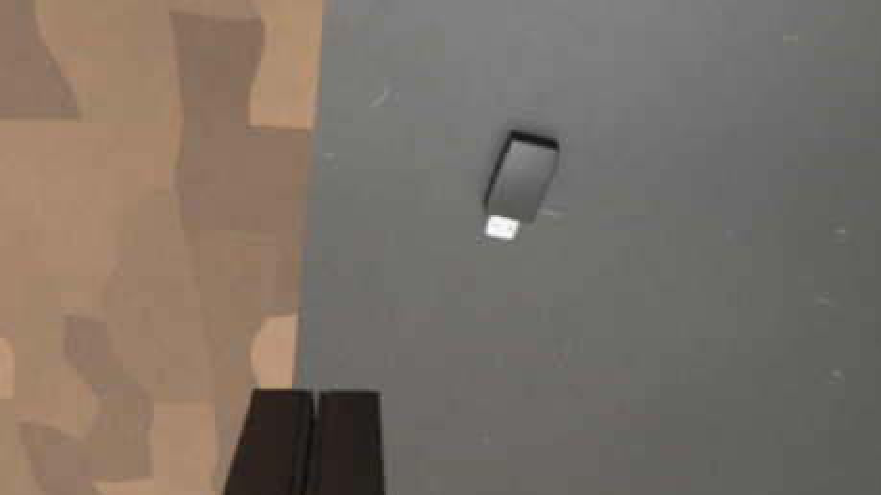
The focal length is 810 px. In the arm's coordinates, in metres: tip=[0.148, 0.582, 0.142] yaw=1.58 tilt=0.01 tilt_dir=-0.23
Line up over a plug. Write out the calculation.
Plug: pixel (519, 181)
Where the gripper would land: (349, 160)
Offset right in the image ≈ 0.044 m
Offset up in the image ≈ -0.001 m
Image right, in the arm's axes = (cos(yaw), sin(yaw)) = (cos(1.58), sin(1.58)) = (-0.009, 1.000)
Image up, in the arm's axes = (-sin(yaw), cos(yaw)) = (-1.000, -0.009)
Move = offset right × image right + offset up × image up = 0.044 × (-0.009, 1.000) + (-0.001) × (-1.000, -0.009) = (0.001, 0.044) m
Goal = tip + move = (0.148, 0.582) + (0.001, 0.044) = (0.149, 0.626) m
Length of the move = √(0.001² + 0.044²) = 0.044 m
Lined up before the move (within 0.02 m)? 0.044 ≥ 0.02, so no
